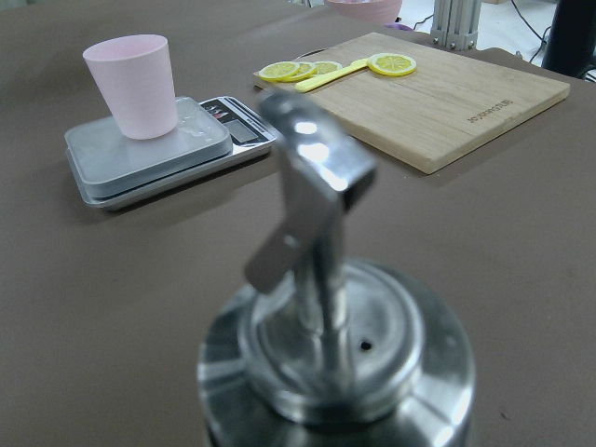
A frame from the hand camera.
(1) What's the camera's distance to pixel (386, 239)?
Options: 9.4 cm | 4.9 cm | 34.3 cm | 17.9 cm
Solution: 34.3 cm
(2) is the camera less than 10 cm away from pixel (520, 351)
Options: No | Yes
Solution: No
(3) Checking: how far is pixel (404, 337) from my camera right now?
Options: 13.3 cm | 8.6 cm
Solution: 8.6 cm
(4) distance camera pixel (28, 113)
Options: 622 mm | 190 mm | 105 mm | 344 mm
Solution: 622 mm
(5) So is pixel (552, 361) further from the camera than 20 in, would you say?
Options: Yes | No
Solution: No
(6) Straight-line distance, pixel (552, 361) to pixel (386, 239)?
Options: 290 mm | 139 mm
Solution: 139 mm
